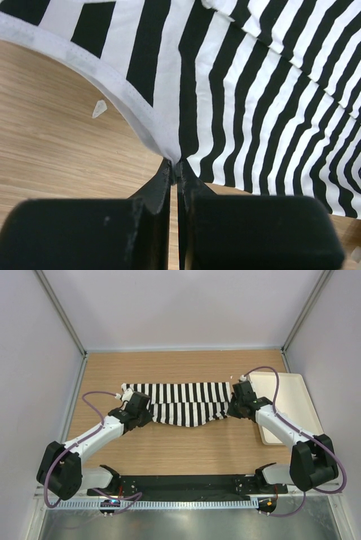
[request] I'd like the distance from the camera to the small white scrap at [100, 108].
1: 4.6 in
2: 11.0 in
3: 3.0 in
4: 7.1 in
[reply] 4
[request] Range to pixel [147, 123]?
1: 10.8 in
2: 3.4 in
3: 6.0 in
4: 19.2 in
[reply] 3
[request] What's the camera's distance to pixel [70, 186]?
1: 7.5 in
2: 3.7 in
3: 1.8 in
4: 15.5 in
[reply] 1
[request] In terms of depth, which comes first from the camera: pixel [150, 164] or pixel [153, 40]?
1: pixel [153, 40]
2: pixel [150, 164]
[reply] 1
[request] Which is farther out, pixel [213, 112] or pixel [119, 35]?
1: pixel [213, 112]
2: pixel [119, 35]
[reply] 1
